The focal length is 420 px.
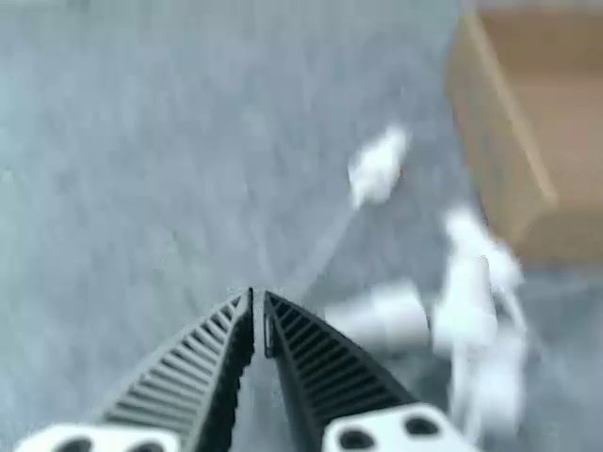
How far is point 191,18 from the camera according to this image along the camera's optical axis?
0.869 ft

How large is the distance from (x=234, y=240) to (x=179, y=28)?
146mm

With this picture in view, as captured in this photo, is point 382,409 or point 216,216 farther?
point 216,216

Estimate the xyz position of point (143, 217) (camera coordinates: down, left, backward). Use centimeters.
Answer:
(-0.6, 7.8, -21.1)

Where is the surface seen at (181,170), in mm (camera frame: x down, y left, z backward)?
(-30, 62, -220)

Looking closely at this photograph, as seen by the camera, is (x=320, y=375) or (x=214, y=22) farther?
(x=214, y=22)

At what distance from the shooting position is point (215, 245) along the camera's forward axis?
8.04 inches

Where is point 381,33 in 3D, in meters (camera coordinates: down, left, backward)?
(-0.118, -0.048, -0.257)

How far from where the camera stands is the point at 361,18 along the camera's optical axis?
26.1 cm

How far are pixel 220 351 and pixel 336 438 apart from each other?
3.6cm

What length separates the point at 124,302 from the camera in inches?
7.65

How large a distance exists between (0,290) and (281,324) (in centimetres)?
15.7

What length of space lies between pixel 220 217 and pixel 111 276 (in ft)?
0.19

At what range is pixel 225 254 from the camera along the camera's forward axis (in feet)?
0.66

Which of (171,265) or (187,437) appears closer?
(187,437)

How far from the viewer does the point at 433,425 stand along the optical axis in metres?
0.07

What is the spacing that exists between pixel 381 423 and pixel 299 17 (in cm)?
25.3

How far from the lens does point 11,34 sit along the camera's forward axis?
0.835ft

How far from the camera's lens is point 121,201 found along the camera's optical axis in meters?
0.21

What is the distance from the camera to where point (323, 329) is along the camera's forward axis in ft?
0.35
